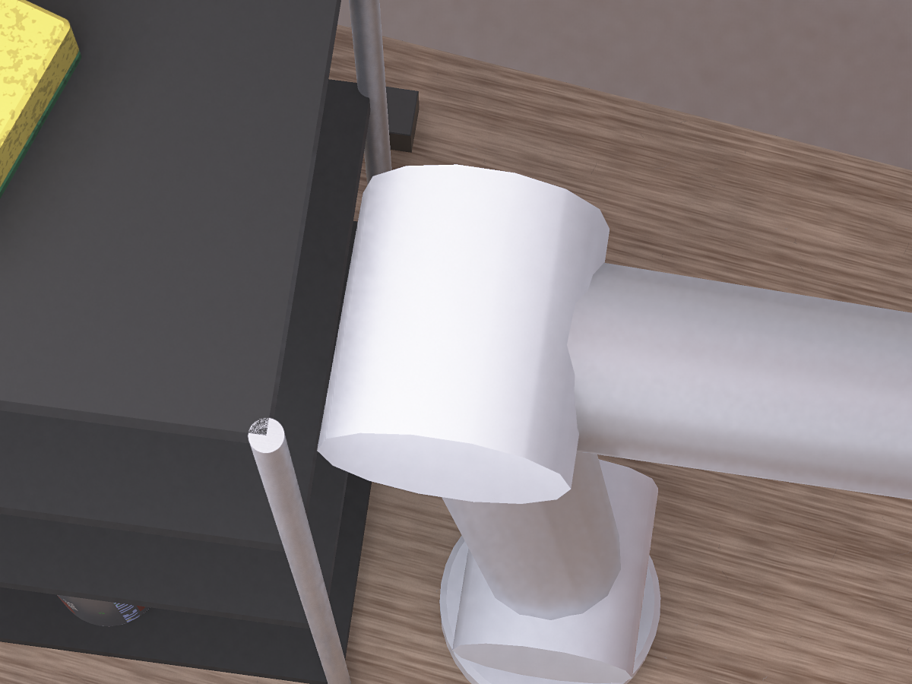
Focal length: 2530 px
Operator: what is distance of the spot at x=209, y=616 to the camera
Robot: 1.55 m
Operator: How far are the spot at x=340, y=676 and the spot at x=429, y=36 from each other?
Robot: 0.95 m
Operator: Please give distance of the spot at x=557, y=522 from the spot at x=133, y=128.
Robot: 0.32 m
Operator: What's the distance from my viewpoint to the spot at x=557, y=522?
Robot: 1.19 m
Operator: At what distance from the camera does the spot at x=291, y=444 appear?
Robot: 1.15 m
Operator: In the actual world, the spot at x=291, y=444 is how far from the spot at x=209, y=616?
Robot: 0.42 m
